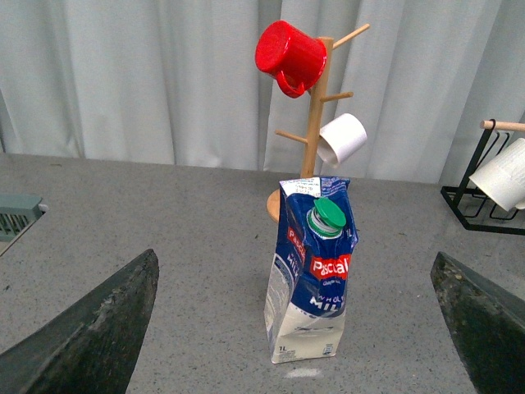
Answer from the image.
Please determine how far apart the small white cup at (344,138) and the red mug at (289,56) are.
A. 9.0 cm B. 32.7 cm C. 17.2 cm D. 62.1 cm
C
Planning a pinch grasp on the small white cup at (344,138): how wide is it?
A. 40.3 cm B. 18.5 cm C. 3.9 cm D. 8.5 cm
D
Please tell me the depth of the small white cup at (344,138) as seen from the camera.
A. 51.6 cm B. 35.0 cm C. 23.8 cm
A
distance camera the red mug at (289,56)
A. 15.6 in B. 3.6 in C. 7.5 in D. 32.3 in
A
